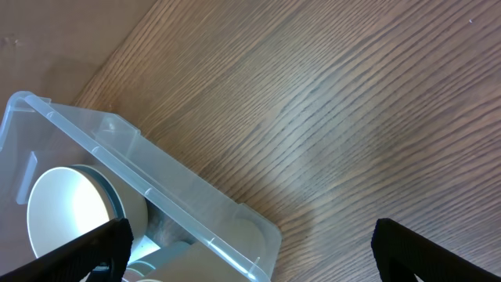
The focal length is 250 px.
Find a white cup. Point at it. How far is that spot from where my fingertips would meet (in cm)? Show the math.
Where the fingertips would meet: pixel (247, 233), depth: about 9.5 cm
White cup: pixel (81, 196), depth: about 37.8 cm
Forward = object depth - fingertip depth = 37.8 - 9.5 = 28.3 cm
Right of the fingertips: about -25.1 cm
Down from the fingertips: about 5.0 cm
Total distance = sqrt(forward^2 + right^2 + down^2) = sqrt(28.3^2 + (-25.1)^2 + 5.0^2) = 38.2 cm
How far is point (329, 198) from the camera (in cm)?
31.7
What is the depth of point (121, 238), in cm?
9.0
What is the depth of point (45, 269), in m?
0.060
